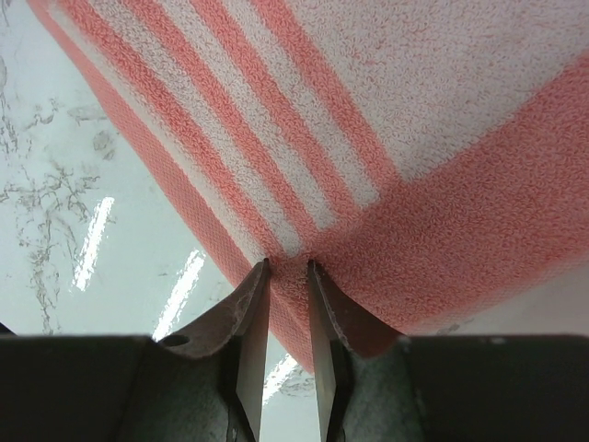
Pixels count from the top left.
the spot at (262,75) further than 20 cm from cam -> no
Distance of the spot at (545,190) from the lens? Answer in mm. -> I'd say 115 mm.
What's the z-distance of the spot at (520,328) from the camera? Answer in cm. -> Maybe 13.4 cm.
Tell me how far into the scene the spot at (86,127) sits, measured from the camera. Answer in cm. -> Somewhere near 16.6 cm.
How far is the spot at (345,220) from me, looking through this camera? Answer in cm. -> Its depth is about 13.7 cm.
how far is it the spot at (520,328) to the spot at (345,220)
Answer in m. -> Around 0.078 m.
